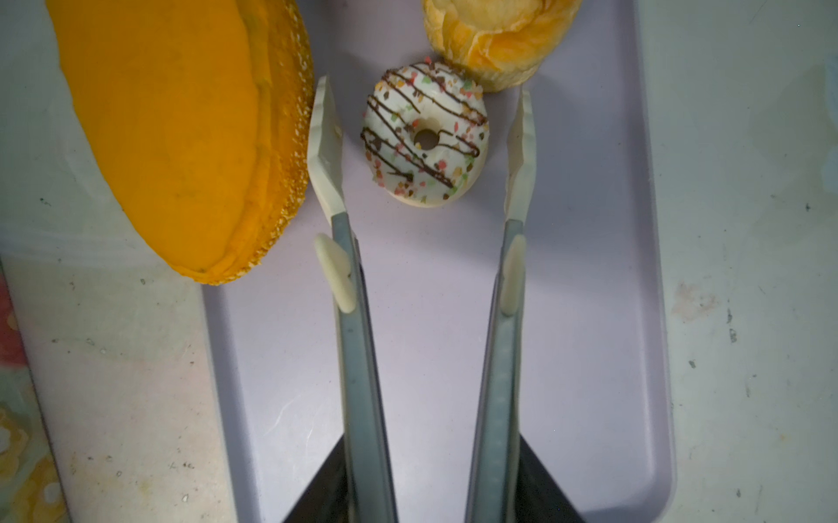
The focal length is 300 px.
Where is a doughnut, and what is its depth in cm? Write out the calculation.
Pixel: (426, 122)
Edge pixels: (364, 145), (487, 121)
Size in the image = √((487 - 364)² + (145 - 121)²) = 125 px
Physical size ≈ 6.4 cm
Distance = focal length · physical size / size in the image = 300 · 6.4 / 125 = 15.4 cm
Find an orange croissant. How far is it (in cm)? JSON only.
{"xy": [493, 37], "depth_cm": 14.1}
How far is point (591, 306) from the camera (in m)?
0.187
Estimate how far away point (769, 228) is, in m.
0.191
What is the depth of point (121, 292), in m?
0.180
